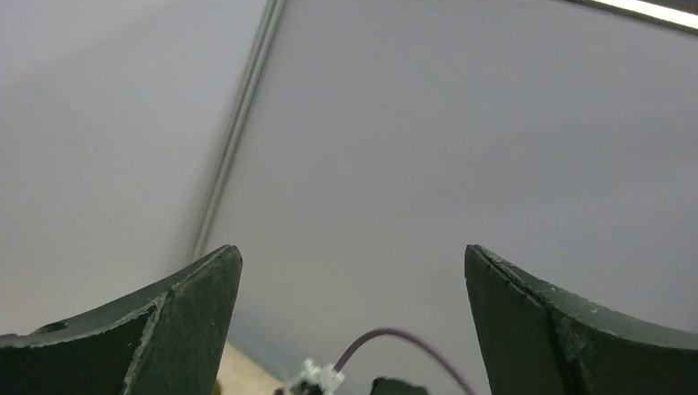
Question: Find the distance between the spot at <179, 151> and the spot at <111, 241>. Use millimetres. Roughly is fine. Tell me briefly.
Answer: Somewhere around 227 mm.

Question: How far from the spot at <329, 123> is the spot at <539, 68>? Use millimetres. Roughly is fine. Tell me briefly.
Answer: That's roughly 422 mm.

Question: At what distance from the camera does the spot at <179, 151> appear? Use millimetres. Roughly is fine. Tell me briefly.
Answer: Its depth is about 842 mm.

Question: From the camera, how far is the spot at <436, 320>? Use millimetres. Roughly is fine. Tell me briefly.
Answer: It's 803 mm away.

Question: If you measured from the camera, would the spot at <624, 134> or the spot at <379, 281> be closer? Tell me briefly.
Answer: The spot at <624, 134>.

